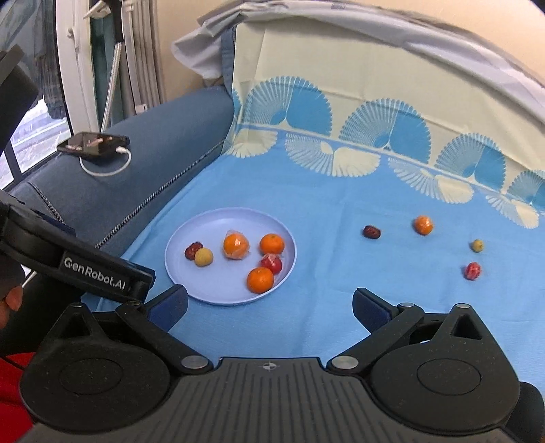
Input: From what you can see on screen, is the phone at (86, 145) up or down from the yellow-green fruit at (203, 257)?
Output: up
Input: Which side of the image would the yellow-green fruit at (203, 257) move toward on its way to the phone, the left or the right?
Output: left
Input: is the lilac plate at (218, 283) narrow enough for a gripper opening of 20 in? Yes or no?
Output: yes
